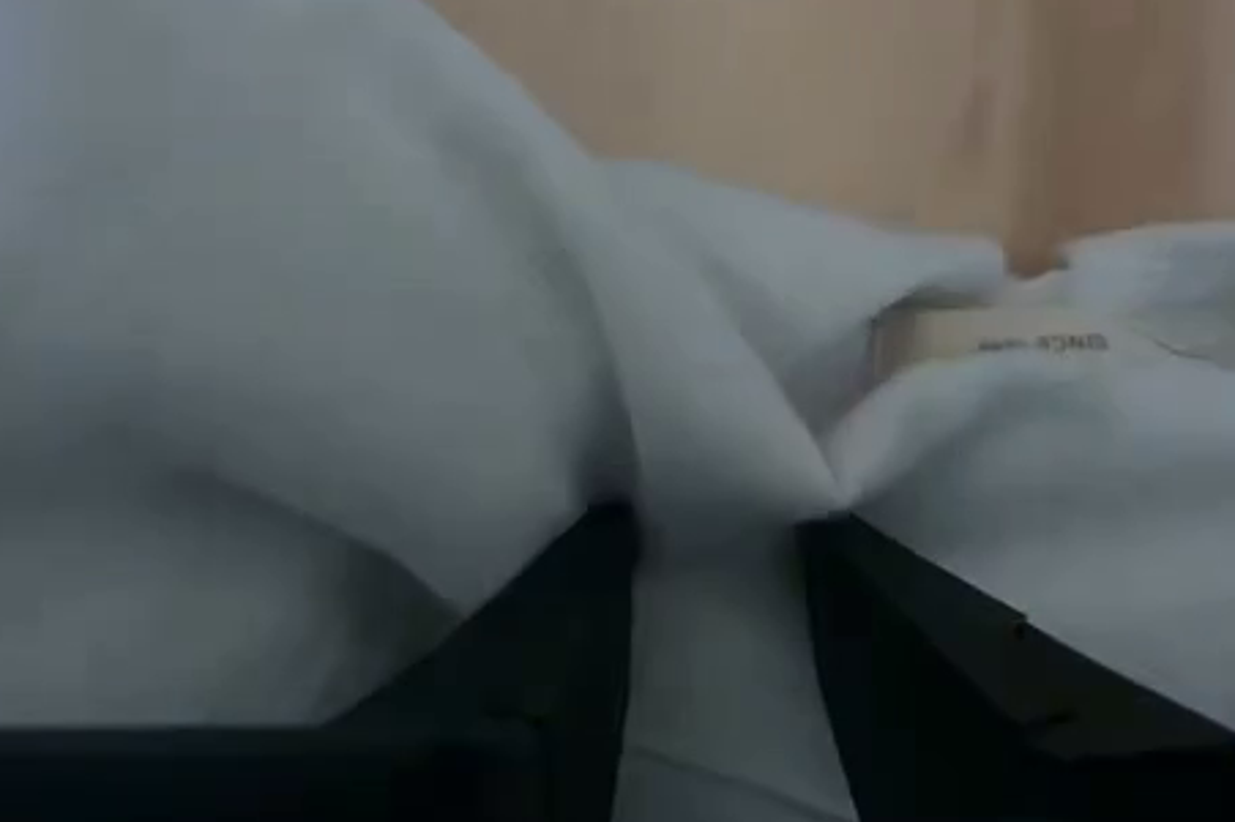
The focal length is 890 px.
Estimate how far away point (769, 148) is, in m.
0.111
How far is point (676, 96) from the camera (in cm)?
11.0
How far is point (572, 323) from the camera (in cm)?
9.8
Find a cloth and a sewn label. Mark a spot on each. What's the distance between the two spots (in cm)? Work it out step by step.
Cloth: at (250, 326), depth ≈ 9.4 cm
Sewn label: at (922, 334), depth ≈ 10.5 cm
Gap in the image plane ≈ 7.5 cm
Depth gap = 10.5 - 9.4 = 1.1 cm
Total distance = √(gap in the image plane² + depth gap²) = √(7.5² + 1.1²) = 7.6 cm
